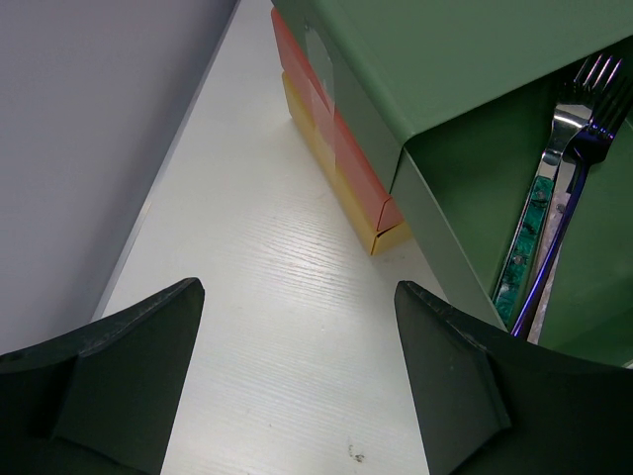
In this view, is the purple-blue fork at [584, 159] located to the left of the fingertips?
no
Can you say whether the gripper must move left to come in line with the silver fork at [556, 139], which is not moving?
no
